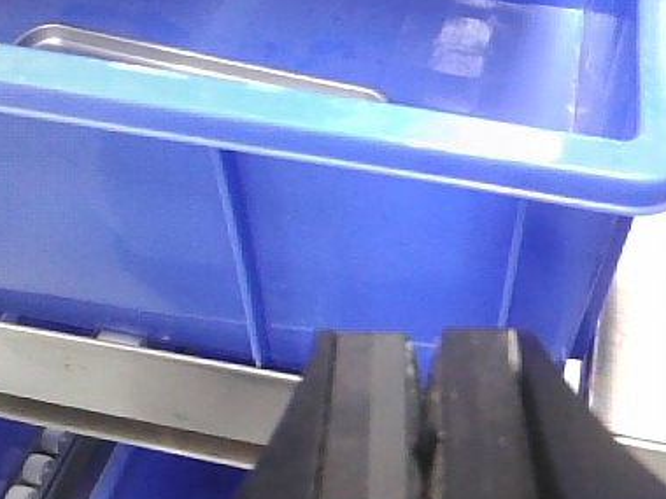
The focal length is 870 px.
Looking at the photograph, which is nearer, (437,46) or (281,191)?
(281,191)

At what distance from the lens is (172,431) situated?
1.421 feet

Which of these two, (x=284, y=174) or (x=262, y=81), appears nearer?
(x=284, y=174)

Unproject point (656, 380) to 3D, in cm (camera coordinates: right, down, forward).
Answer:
(13.5, 5.5, 36.1)

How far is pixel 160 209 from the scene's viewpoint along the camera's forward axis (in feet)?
1.066

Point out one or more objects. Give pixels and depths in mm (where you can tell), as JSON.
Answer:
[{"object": "silver tray", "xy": [193, 65]}, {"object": "blue box", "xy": [377, 132], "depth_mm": 257}]

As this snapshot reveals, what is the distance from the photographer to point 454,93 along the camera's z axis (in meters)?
0.521

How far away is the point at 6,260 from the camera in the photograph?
0.384 meters

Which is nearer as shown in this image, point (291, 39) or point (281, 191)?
point (281, 191)

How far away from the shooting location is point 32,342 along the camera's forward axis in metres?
0.407

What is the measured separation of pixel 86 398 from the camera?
0.432m

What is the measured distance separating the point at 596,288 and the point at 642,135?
0.269 feet

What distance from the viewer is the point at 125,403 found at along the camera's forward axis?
42.7 centimetres

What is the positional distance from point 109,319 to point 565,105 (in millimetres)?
285

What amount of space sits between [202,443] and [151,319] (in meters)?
0.075

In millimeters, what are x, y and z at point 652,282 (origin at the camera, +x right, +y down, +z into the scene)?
(146, 16, 392)

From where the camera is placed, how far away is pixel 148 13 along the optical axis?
0.576m

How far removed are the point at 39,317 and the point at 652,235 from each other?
0.289 m
